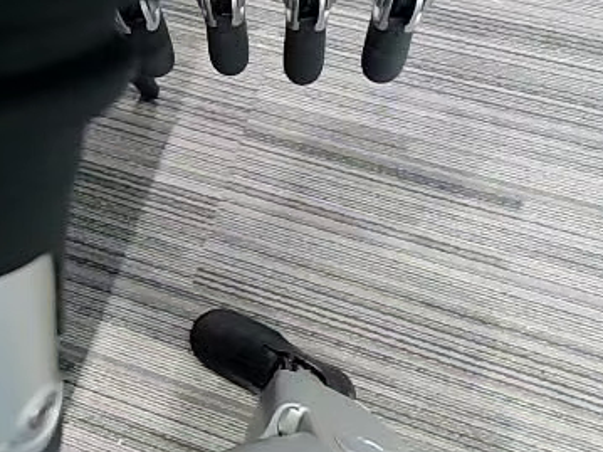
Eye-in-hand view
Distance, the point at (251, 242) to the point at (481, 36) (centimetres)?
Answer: 37 centimetres
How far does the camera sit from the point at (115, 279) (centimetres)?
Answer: 60 centimetres
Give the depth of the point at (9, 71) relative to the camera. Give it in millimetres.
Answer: 58 millimetres
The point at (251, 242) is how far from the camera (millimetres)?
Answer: 606 millimetres
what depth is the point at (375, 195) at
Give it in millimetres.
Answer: 614 millimetres
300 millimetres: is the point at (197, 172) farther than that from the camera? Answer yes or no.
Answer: yes
